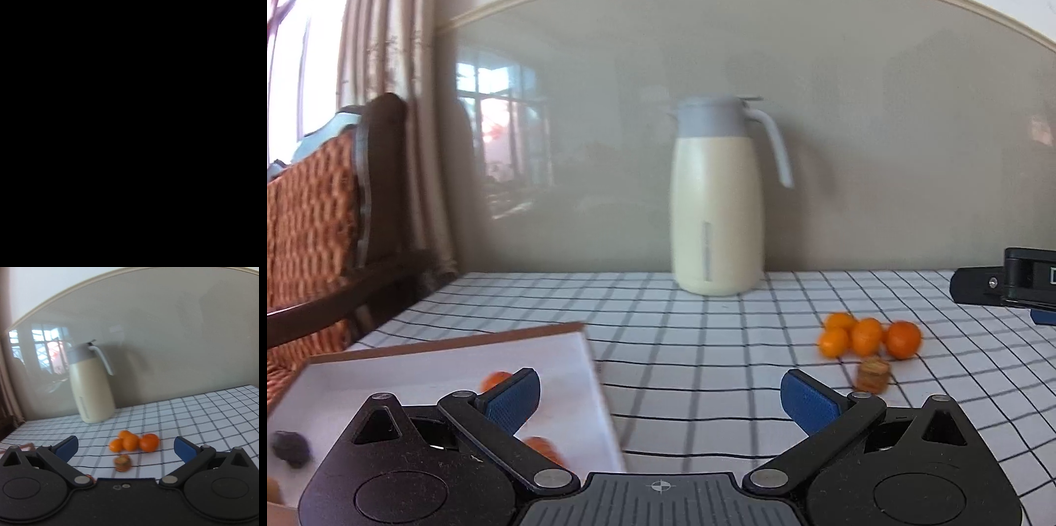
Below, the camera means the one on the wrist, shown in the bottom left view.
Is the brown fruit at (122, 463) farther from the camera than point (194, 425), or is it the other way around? point (194, 425)
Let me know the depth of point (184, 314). around 0.469 meters
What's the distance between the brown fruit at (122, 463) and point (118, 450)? around 0.062 meters
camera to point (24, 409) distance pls around 0.716 meters
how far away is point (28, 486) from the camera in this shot around 0.042 meters
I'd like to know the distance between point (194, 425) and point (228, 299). around 0.532 meters
